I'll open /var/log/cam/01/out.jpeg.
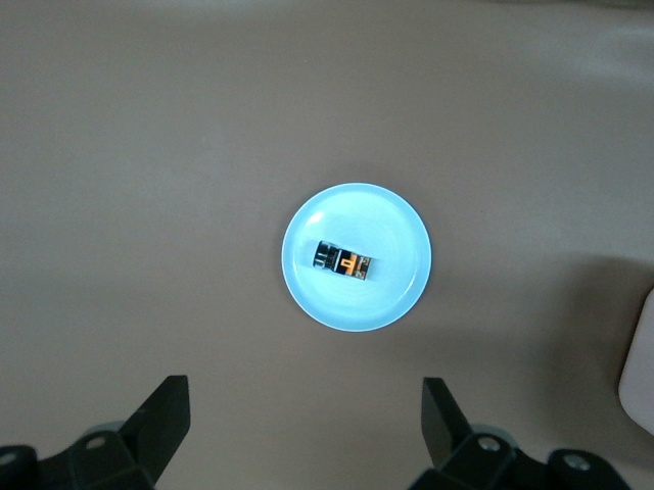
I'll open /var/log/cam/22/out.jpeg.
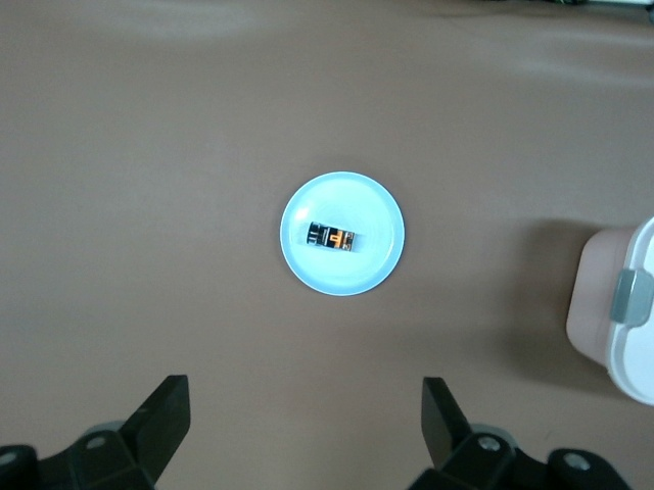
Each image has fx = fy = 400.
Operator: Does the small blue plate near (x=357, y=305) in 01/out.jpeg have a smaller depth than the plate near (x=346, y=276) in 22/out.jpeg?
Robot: Yes.
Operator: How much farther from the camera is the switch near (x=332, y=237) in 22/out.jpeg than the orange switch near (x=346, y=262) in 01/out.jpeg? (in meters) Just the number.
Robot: 0.099
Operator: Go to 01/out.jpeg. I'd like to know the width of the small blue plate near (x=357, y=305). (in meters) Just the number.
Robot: 0.187
